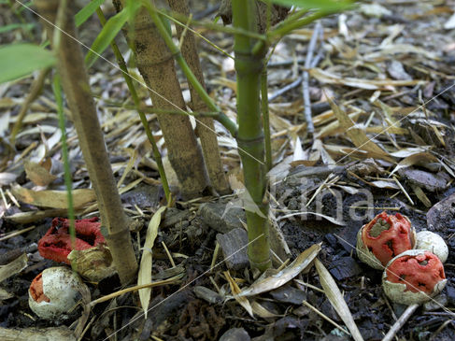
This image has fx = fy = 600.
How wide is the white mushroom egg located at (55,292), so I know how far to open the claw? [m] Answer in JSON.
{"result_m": 0.036}

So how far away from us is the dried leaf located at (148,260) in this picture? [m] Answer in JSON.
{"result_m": 0.398}

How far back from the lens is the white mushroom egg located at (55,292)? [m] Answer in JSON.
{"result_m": 0.379}

